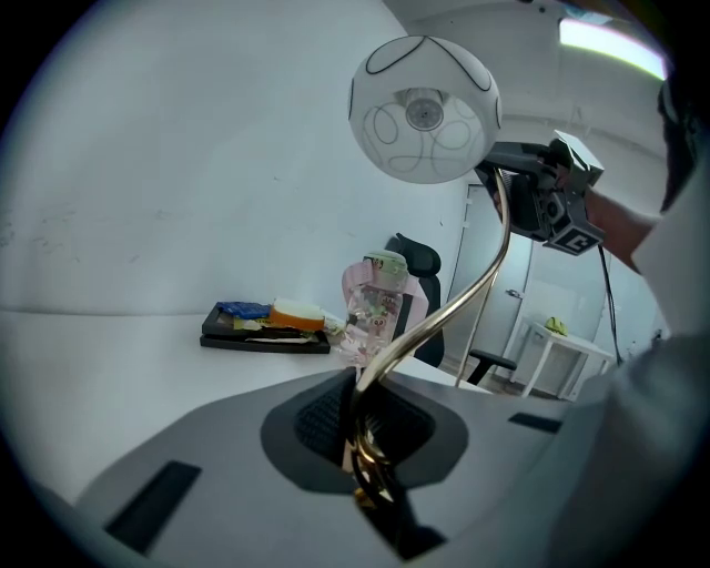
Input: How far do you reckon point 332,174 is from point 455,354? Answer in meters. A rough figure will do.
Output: 2.55 meters
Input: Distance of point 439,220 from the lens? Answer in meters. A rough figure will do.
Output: 1.24 meters
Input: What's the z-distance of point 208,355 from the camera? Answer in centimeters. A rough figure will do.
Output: 18 centimeters
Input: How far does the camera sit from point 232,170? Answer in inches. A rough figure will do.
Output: 10 inches
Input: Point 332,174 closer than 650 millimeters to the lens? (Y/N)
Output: Y
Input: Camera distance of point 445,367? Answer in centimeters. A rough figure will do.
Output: 184 centimeters
